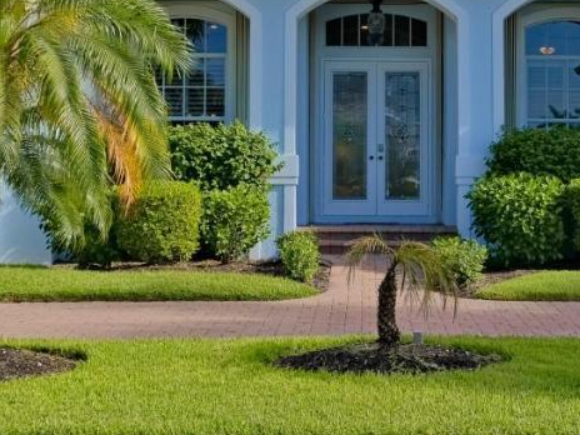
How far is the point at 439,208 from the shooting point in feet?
60.9

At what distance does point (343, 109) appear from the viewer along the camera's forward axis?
739 inches

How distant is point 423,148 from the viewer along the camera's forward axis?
18.6m

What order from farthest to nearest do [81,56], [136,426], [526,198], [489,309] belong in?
1. [526,198]
2. [489,309]
3. [81,56]
4. [136,426]

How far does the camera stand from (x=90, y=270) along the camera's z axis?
1582 centimetres

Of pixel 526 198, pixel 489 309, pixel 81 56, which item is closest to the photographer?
pixel 81 56

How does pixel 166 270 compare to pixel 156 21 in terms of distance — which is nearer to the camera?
pixel 156 21

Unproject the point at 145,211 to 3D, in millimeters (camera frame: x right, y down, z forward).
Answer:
(-1957, -90, 15333)

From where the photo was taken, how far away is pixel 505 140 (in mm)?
16399

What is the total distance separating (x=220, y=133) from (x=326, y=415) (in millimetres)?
9731

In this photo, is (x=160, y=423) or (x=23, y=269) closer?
(x=160, y=423)

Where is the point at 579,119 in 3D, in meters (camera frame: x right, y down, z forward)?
(4.82, -1.63, 17.95)

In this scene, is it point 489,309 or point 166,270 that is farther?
point 166,270

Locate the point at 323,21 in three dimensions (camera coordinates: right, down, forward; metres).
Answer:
(0.57, -3.33, 18.59)

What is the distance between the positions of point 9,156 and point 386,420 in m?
4.11

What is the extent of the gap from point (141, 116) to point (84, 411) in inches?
101

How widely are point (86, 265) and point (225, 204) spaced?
2.22 metres

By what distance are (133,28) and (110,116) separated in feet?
2.87

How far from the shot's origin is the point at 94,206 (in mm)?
9344

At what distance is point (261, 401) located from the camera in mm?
7655

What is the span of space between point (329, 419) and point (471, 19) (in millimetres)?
10833

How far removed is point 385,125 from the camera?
18.7 m

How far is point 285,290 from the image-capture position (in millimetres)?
13551
